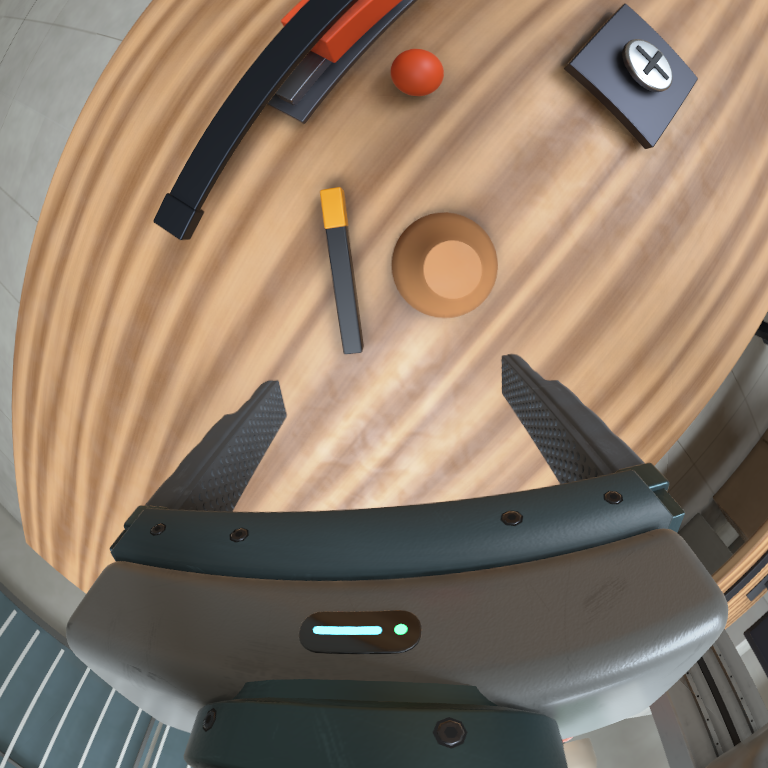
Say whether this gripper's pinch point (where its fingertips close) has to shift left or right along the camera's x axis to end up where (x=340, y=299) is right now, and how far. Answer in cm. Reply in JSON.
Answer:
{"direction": "left", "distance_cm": 4.7}

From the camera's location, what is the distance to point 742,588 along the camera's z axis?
0.713 m

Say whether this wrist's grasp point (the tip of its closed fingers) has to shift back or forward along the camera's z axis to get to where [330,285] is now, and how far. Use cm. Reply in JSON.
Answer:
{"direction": "forward", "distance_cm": 16.3}

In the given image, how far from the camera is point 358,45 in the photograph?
25.7 cm

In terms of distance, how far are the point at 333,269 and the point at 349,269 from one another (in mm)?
16

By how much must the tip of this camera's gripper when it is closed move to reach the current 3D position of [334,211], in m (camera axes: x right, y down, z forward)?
(-0.051, -0.166, 0.113)

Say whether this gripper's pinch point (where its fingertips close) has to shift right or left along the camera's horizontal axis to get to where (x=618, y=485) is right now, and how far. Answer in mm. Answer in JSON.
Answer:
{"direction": "right", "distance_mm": 50}

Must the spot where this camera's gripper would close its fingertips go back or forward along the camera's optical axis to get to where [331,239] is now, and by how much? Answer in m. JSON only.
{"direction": "forward", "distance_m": 0.124}

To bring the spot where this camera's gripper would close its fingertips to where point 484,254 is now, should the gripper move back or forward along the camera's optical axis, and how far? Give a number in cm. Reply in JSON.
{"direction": "forward", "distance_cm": 11.1}

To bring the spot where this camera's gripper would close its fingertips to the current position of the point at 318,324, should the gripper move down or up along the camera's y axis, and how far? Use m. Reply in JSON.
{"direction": "up", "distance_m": 0.066}

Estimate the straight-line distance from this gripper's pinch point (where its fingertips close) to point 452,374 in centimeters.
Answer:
21.0

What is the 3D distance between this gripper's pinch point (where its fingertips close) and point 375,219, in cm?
21.6

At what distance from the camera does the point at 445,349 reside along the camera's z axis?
0.394 meters

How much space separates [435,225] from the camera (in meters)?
0.319

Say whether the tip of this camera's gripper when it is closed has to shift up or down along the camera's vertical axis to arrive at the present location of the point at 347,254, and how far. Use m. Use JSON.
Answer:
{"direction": "up", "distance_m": 0.127}

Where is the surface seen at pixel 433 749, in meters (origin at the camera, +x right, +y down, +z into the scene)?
(0.005, 0.039, 0.025)

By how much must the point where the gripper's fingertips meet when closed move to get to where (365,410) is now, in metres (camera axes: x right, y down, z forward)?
(-0.025, 0.029, 0.217)

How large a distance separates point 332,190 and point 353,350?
163 millimetres

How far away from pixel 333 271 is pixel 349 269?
0.052 feet

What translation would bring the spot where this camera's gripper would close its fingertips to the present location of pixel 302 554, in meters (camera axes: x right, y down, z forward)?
(-0.020, 0.032, -0.142)
